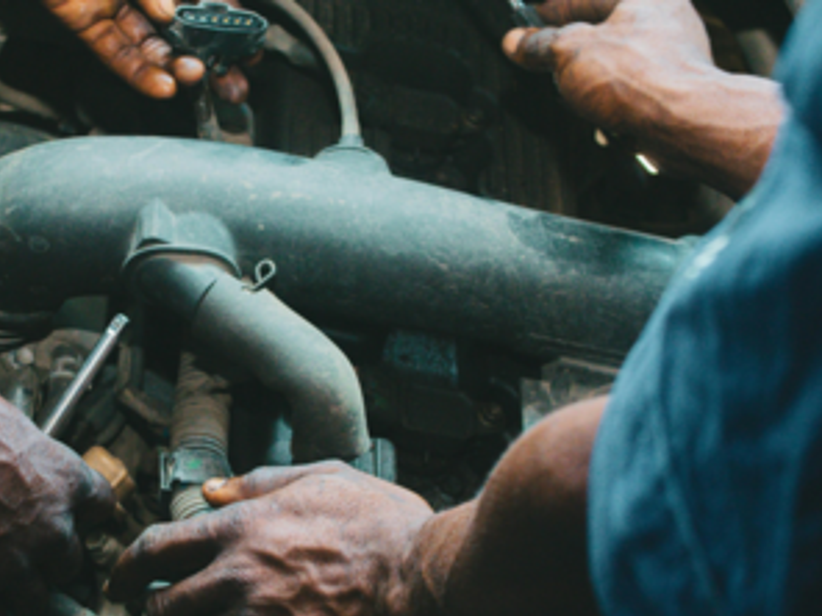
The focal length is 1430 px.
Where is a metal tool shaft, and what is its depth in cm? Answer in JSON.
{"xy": [84, 378], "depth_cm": 78.5}
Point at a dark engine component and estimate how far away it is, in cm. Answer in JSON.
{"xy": [290, 228], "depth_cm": 78.9}
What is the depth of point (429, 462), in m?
0.87
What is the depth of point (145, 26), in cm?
90.4
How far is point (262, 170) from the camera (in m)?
0.80
